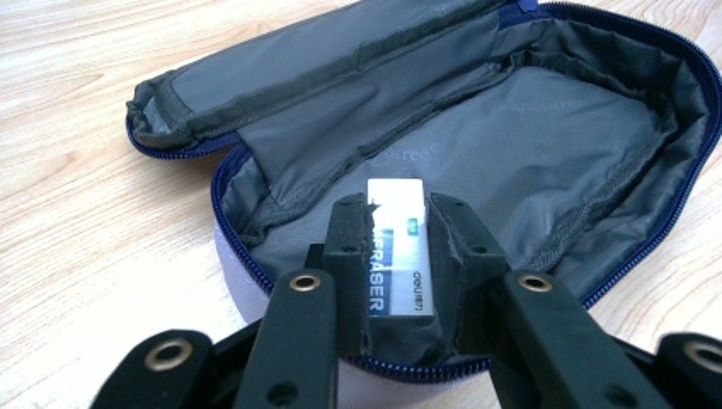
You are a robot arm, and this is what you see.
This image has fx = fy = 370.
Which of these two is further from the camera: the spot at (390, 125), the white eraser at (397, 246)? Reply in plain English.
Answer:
Comparing the white eraser at (397, 246) and the spot at (390, 125), the more distant object is the spot at (390, 125).
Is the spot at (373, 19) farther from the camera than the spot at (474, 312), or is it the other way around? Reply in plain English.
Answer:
Of the spot at (373, 19) and the spot at (474, 312), the more distant from the viewpoint is the spot at (373, 19).
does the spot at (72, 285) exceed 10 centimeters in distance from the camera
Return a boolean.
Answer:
true
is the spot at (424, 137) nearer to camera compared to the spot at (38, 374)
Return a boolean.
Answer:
false
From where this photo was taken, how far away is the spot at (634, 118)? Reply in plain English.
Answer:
From where the picture was taken, the spot at (634, 118) is about 17.9 centimeters away.
